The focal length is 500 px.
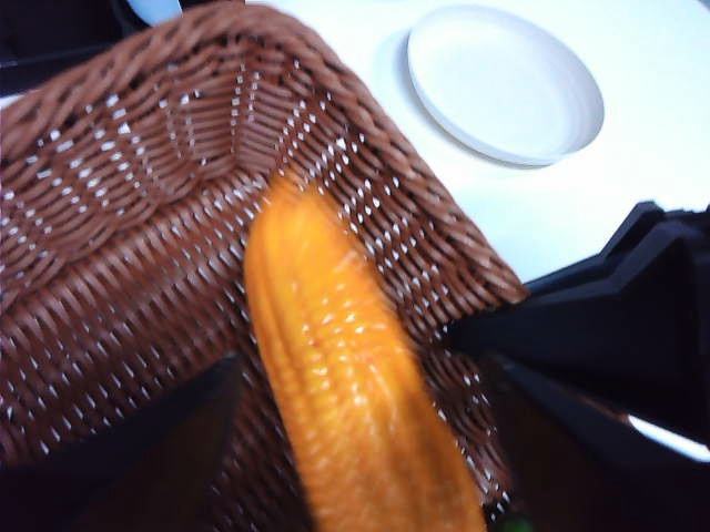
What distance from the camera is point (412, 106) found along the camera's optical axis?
452mm

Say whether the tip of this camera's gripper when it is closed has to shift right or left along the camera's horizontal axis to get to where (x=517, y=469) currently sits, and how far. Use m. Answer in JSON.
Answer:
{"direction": "right", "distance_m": 0.039}

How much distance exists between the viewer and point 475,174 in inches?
16.85

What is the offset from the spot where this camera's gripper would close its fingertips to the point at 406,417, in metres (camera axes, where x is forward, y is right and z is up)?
(0.053, 0.016, -0.029)

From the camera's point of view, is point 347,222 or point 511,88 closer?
point 347,222

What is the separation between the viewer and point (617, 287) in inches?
6.08

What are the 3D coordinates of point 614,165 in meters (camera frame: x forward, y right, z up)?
(0.471, 0.233, 0.094)

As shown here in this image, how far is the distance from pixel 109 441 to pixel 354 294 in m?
0.123

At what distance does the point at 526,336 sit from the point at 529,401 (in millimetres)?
72

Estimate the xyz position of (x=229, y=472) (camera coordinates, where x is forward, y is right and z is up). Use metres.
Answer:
(0.230, -0.061, -0.094)

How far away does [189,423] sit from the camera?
4.25 inches

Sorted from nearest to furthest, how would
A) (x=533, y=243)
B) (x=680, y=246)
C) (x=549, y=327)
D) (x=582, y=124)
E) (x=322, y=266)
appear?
(x=680, y=246) → (x=549, y=327) → (x=322, y=266) → (x=533, y=243) → (x=582, y=124)

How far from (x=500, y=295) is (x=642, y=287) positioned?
72 millimetres

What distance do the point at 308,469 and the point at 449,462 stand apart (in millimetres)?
51

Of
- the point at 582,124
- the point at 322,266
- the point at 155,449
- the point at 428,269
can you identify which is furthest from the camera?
the point at 582,124

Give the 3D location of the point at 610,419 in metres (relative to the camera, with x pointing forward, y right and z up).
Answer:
(0.099, 0.048, -0.030)

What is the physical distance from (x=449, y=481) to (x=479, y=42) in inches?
17.57

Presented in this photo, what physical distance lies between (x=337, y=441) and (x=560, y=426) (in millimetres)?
93

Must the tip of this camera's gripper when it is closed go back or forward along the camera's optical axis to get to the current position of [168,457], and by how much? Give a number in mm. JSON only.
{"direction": "back", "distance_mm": 30}

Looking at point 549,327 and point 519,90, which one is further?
point 519,90

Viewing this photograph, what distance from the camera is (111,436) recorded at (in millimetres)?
94

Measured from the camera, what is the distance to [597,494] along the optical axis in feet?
0.319

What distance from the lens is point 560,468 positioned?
0.357 feet

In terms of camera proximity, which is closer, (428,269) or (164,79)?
(164,79)

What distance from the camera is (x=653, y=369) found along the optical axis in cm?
15.1

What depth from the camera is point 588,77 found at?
1.591 ft

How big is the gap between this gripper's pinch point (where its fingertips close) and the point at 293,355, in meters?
0.064
